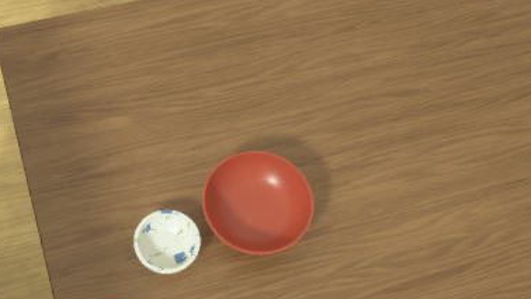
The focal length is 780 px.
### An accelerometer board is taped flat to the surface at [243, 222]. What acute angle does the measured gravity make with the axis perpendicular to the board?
~0 degrees

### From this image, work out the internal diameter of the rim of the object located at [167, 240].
~74 mm

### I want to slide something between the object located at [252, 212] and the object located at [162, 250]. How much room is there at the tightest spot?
~15 mm

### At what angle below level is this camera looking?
~62 degrees

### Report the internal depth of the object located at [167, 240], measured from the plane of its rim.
~24 mm

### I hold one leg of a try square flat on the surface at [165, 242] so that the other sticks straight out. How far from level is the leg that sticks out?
~90 degrees

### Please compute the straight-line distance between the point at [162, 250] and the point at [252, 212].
~128 mm

